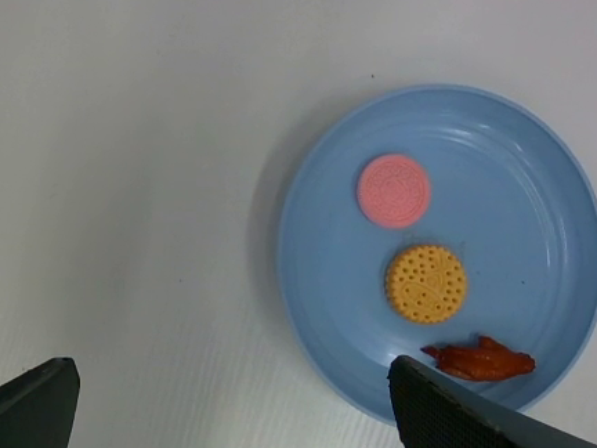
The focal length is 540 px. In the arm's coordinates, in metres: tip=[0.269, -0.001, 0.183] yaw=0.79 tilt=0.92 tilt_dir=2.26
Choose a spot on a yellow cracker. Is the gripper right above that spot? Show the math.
Yellow cracker: at (426, 285)
Going straight down, the gripper lands at: (196, 345)
Error right in the image: about 0.135 m
Error up in the image: about 0.034 m
Image right, in the arm's axes = (cos(yaw), sin(yaw)) = (cos(0.79), sin(0.79)) = (0.704, 0.710)
Image up, in the arm's axes = (-sin(yaw), cos(yaw)) = (-0.710, 0.704)
Move = error right * image right + error up * image up = 0.135 * (0.704, 0.710) + 0.034 * (-0.710, 0.704) = (0.071, 0.120) m
Goal = tip + move = (0.269, -0.001) + (0.071, 0.120) = (0.340, 0.119) m
Distance to move = sqrt(0.071^2 + 0.120^2) = 0.139 m
Lined up (within 0.02 m)? 0.139 >= 0.02, so no
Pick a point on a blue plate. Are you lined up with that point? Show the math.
Blue plate: at (514, 209)
Going straight down, the gripper lands at: (196, 345)
Error right in the image: about 0.197 m
Error up in the image: about 0.083 m
Image right, in the arm's axes = (cos(yaw), sin(yaw)) = (cos(0.79), sin(0.79)) = (0.704, 0.710)
Image up, in the arm's axes = (-sin(yaw), cos(yaw)) = (-0.710, 0.704)
Move = error right * image right + error up * image up = 0.197 * (0.704, 0.710) + 0.083 * (-0.710, 0.704) = (0.080, 0.198) m
Goal = tip + move = (0.269, -0.001) + (0.080, 0.198) = (0.349, 0.197) m
Distance to move = sqrt(0.080^2 + 0.198^2) = 0.214 m
Lined up (within 0.02 m)? 0.214 >= 0.02, so no
